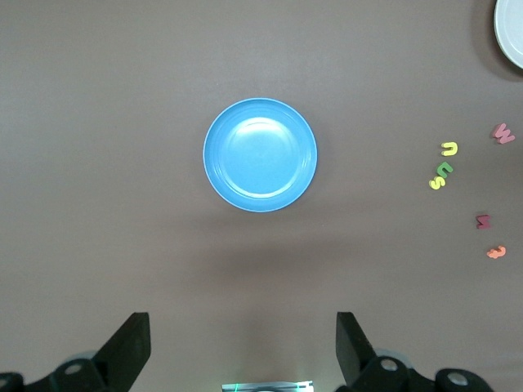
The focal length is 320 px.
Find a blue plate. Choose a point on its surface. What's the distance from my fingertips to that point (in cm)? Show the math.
Where the fingertips would meet: at (244, 319), depth ≈ 16.4 cm
Blue plate: at (260, 155), depth ≈ 56.8 cm
Ahead = object depth − fingertip depth = 56.8 − 16.4 = 40.4 cm
Right of the fingertips ≈ 0.4 cm
Down from the fingertips ≈ -14.1 cm
Total distance = √(ahead² + right² + down²) = √(40.4² + 0.4² + (-14.1)²) = 42.8 cm
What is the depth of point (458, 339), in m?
0.64
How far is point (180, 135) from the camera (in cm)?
56.9
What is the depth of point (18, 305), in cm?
64.8
